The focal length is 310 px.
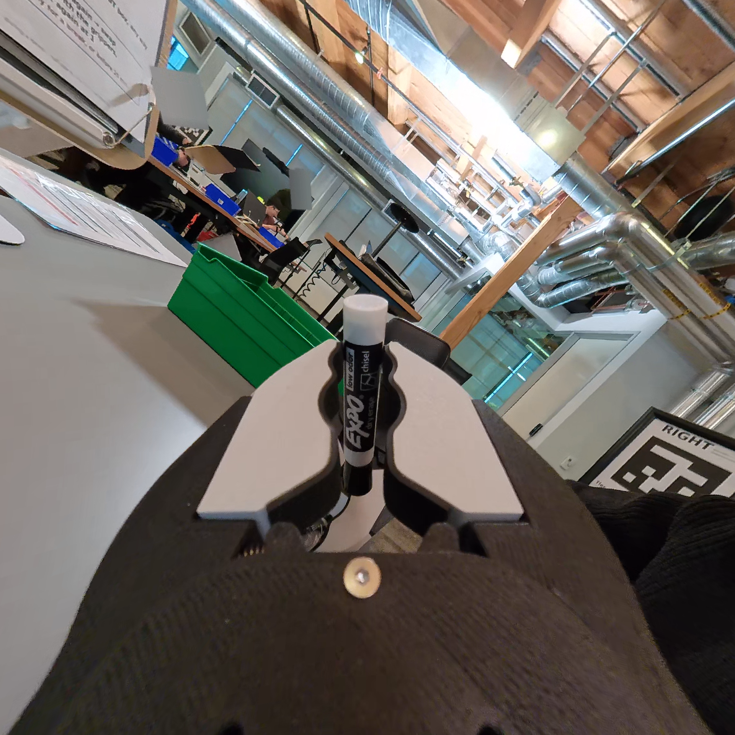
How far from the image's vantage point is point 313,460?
7.5 centimetres

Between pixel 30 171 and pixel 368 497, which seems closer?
pixel 368 497

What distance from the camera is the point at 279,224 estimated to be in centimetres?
465.0

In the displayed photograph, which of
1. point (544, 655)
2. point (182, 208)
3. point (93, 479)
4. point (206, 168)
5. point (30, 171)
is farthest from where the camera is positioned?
point (182, 208)

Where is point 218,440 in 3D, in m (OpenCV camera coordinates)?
(-0.039, 0.019, 0.080)

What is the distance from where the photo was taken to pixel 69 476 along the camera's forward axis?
6.87 inches

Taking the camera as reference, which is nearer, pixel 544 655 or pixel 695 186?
pixel 544 655

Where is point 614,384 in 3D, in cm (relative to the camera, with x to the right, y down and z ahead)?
(225.0, 15.5, 281.2)

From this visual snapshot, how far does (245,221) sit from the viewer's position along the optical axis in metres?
3.805

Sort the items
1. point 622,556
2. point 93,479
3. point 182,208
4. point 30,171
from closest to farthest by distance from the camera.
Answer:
point 93,479
point 622,556
point 30,171
point 182,208

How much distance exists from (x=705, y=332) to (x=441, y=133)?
10.857 feet

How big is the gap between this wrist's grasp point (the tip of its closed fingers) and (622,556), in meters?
0.369

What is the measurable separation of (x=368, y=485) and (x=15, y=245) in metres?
0.418

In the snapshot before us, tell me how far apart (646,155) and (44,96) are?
11.067 feet

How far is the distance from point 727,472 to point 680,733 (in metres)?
0.960

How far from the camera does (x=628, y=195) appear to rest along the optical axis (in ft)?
8.833

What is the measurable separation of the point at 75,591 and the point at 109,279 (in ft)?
1.223

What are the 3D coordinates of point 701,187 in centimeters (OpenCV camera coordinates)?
(272.3, -147.1, 251.4)

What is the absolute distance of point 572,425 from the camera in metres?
2.885

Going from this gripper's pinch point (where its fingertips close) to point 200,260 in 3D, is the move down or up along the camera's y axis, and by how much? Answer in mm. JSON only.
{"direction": "up", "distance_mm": 134}

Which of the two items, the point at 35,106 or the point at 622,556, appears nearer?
the point at 35,106

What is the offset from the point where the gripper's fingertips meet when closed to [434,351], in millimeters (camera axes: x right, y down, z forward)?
(41, 0, 35)

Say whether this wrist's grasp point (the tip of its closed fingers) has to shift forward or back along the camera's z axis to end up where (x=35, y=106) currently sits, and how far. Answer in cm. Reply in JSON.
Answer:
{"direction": "forward", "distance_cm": 9.4}

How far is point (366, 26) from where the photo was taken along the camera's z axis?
366.8cm

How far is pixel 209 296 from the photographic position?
415mm

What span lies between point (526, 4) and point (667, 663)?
333.1cm

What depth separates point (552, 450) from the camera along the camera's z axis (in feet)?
9.591
